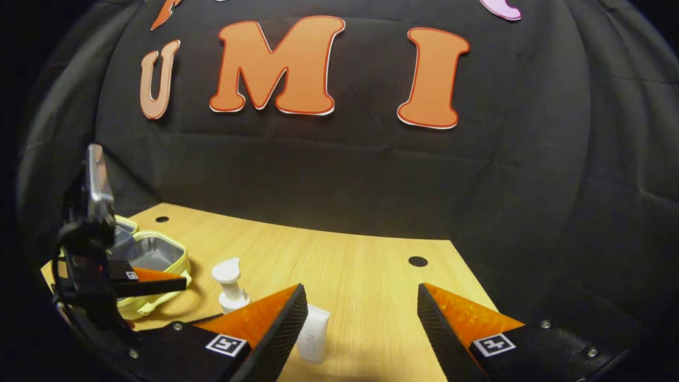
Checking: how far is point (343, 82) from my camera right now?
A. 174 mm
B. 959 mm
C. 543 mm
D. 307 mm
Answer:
C.
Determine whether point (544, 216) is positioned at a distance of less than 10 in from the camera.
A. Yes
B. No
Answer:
B.
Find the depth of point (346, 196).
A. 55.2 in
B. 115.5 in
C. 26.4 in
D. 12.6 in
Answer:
C.
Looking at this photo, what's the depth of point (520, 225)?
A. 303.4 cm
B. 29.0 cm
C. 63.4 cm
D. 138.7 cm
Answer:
C.
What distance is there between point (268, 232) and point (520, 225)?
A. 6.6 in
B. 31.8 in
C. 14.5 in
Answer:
B.
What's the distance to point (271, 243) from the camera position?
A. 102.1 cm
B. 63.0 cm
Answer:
B.
